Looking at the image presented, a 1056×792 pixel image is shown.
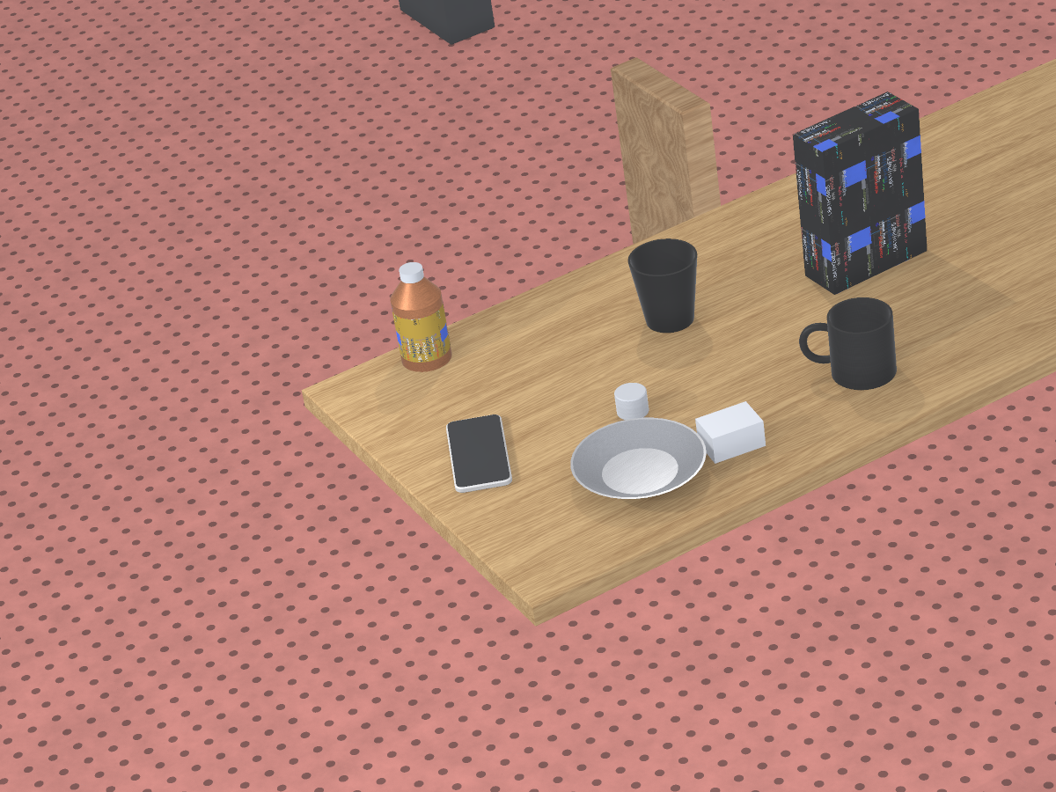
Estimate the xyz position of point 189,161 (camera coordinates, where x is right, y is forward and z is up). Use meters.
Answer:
(-0.728, 6.170, 0.505)

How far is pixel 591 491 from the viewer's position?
339.7cm

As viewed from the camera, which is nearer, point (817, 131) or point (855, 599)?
point (817, 131)

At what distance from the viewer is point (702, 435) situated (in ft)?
11.357

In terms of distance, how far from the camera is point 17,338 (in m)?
5.670

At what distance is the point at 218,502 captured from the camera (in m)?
5.124

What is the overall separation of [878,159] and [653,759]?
1179 millimetres

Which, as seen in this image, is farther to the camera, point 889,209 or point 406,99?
point 406,99

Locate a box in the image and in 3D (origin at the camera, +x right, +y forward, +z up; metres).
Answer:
(861,192), at (0.425, 3.663, 0.260)

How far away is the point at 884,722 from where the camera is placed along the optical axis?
14.496ft

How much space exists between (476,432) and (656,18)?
3033 mm

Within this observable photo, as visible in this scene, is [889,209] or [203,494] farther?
[203,494]

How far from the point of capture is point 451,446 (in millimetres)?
3537

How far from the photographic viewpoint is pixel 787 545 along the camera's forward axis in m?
4.811

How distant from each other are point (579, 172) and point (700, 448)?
8.300 ft

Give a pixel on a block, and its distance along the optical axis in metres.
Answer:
[731, 432], 3.437 metres

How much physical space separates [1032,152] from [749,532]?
1.116 m

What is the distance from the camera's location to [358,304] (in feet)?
18.394

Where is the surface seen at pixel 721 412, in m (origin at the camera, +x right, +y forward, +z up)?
(0.234, 3.473, -0.020)
